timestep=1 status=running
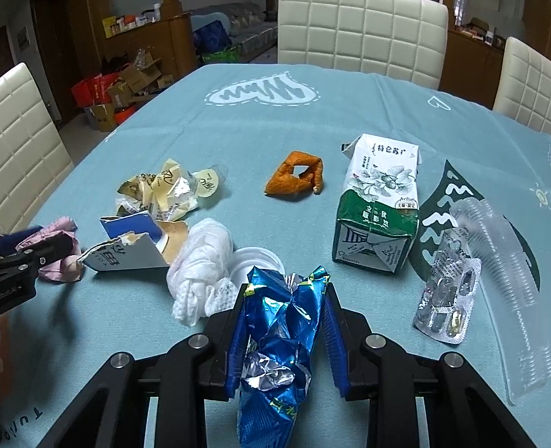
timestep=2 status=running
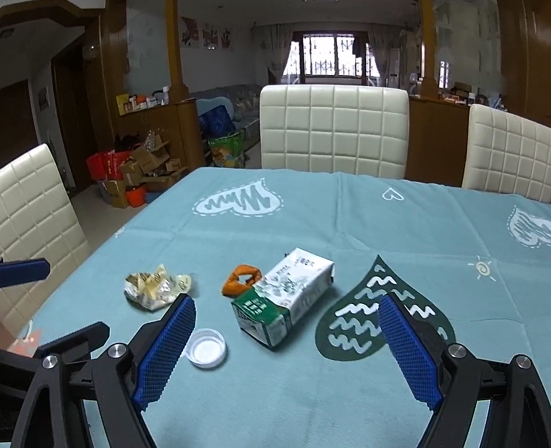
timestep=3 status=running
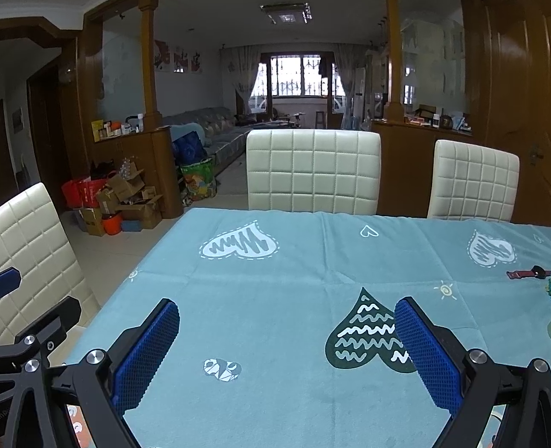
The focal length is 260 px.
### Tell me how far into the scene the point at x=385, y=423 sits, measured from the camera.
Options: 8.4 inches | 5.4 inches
8.4 inches

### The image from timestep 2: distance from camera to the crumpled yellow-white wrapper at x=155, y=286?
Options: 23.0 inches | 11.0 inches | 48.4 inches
11.0 inches

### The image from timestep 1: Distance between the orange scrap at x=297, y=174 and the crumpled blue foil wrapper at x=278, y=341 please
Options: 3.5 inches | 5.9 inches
5.9 inches

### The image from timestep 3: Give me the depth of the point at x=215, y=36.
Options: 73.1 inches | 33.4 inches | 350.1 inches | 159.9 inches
159.9 inches

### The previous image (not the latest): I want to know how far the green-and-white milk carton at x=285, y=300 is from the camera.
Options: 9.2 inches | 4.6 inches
9.2 inches

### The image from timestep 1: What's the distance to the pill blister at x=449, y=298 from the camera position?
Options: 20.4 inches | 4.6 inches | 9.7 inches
4.6 inches

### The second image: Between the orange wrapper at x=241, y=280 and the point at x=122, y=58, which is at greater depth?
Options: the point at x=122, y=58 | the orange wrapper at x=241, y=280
the point at x=122, y=58

